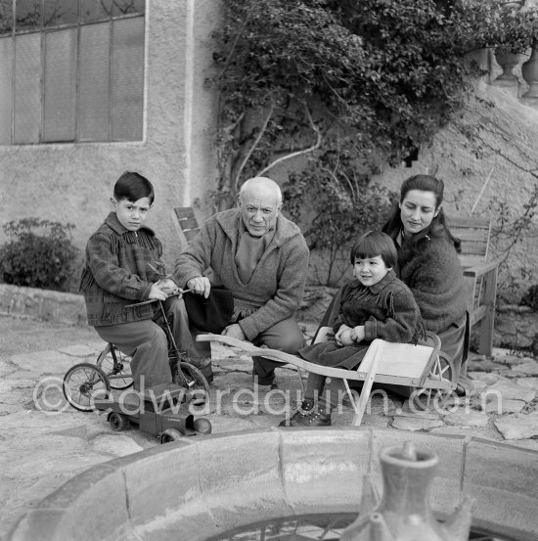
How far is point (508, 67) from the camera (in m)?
6.531
